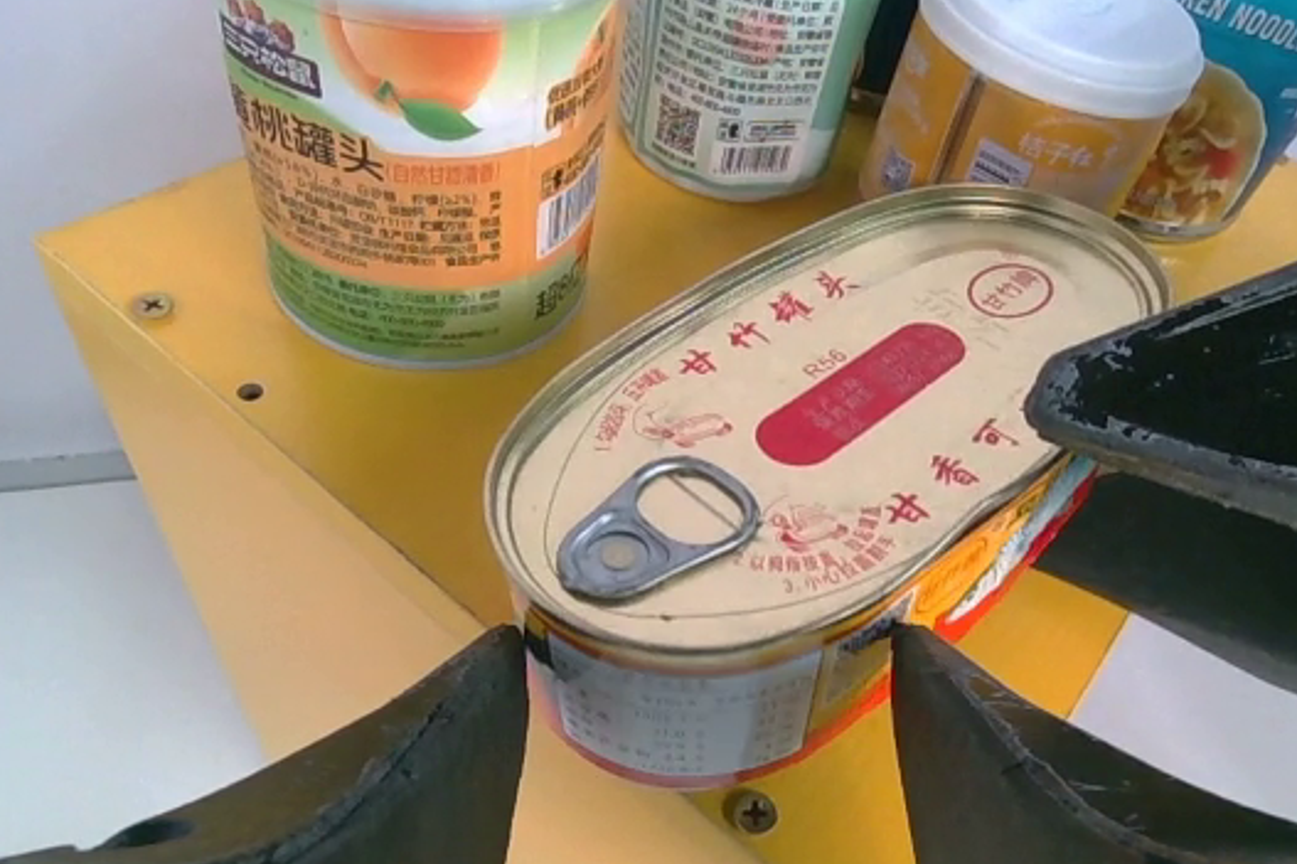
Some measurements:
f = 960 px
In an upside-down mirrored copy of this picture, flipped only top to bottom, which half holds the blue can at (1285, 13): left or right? Right
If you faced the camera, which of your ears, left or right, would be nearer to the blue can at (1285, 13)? Left
